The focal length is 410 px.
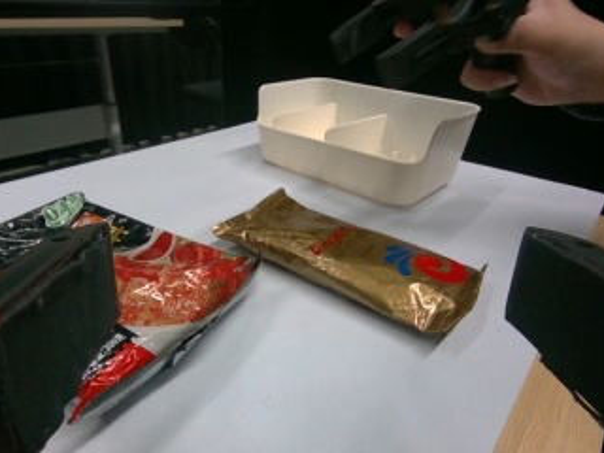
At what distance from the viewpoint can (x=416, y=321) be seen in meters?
0.258

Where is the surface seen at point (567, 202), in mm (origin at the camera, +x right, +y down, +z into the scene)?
(300, -27, 483)

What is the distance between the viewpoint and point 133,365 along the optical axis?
0.185 meters

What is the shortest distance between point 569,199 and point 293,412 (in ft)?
1.437

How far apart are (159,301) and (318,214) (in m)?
0.175

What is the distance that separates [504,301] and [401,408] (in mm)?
138

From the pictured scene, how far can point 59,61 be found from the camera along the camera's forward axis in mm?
1647

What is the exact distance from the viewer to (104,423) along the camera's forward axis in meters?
0.195

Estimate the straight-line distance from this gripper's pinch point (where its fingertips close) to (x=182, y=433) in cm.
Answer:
13.6

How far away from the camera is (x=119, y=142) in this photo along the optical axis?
1.817m

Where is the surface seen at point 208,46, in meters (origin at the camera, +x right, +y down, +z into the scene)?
(-0.459, -0.883, 1.976)

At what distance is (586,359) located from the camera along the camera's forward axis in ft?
0.245

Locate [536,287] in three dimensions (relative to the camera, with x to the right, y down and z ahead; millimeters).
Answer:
(47, 12, 85)

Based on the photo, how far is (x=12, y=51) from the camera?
1549 millimetres

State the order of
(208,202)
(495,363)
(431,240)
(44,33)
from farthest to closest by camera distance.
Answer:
(44,33), (208,202), (431,240), (495,363)

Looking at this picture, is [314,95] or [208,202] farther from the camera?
[314,95]

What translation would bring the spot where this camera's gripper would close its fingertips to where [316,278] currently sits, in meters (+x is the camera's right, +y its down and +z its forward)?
(0.008, 0.030, 0.183)

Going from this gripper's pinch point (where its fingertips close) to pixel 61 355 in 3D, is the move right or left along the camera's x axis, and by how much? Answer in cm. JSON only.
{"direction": "left", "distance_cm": 4.2}

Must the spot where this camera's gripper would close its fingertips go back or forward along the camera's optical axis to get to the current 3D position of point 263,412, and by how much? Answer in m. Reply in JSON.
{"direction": "forward", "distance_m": 0.095}

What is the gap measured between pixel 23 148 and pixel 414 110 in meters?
1.661

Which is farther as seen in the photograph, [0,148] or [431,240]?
[0,148]

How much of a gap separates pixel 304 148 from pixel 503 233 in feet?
0.728

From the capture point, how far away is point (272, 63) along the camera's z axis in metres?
1.406

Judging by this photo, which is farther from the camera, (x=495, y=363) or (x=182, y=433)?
(x=495, y=363)

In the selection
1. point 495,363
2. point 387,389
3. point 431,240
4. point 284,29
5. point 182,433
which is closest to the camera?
point 182,433

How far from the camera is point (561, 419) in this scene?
22.3cm

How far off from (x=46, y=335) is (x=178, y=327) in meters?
0.155
